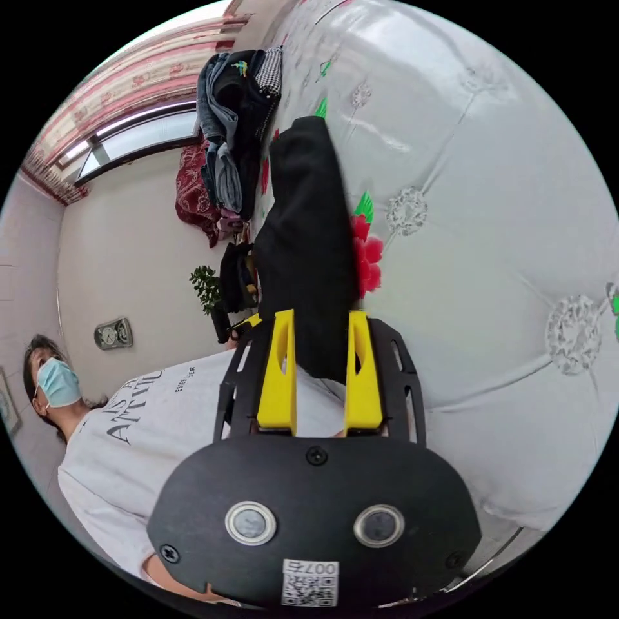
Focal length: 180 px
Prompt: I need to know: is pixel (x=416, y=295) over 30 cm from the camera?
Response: No

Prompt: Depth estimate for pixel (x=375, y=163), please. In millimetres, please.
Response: 117 mm

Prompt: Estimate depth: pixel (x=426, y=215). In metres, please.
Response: 0.094 m

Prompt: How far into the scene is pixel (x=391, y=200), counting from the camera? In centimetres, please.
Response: 11.6 cm

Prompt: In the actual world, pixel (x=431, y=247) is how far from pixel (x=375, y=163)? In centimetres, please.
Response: 9.1 cm

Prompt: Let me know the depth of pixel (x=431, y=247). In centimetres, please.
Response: 9.8 cm

